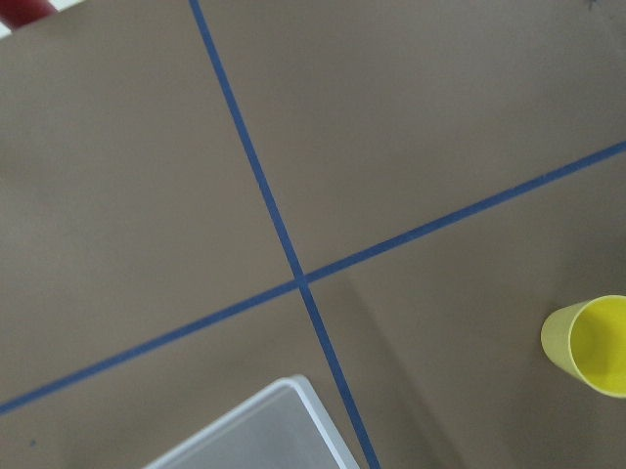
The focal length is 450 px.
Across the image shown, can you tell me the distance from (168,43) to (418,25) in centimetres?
31.4

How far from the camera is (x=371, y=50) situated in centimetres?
55.4

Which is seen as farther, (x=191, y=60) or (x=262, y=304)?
(x=191, y=60)

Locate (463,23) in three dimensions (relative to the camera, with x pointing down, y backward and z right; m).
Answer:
(-0.257, -0.547, 0.180)

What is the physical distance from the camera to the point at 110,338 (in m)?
0.50

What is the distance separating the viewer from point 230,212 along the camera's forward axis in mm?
523

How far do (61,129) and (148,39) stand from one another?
16.0 cm

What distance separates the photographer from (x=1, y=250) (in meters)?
0.55

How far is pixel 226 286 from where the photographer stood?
0.50 metres

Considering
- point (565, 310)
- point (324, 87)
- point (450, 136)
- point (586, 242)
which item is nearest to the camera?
point (565, 310)

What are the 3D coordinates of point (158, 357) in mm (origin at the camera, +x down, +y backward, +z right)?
(129, -489, -166)

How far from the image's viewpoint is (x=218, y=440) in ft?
1.50

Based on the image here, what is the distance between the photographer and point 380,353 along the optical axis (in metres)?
0.46

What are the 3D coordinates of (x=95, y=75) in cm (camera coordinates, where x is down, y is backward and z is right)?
(-20.9, -58.6, -28.1)

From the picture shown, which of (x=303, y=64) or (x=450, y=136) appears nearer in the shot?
(x=450, y=136)

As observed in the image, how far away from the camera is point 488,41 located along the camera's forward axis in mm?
537

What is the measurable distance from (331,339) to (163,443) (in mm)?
201

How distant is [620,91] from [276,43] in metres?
0.40

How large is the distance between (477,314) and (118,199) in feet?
1.40

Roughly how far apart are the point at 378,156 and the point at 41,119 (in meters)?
0.43

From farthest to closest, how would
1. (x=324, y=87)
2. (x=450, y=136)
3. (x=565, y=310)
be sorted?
(x=324, y=87), (x=450, y=136), (x=565, y=310)

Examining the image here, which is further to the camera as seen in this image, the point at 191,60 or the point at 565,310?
the point at 191,60

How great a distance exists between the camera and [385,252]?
0.49m
